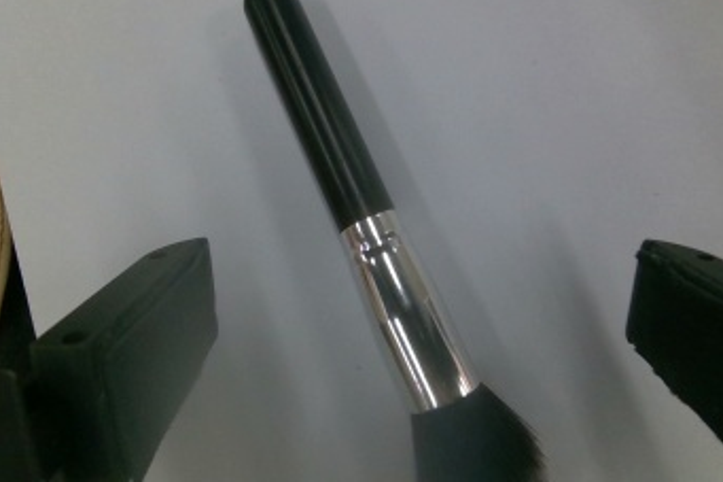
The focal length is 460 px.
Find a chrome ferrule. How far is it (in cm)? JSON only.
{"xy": [418, 338], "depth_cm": 11.6}
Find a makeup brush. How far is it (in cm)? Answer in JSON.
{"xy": [473, 442], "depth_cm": 10.7}
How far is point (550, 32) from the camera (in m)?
0.13
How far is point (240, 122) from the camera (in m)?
0.15
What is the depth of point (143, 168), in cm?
15.1
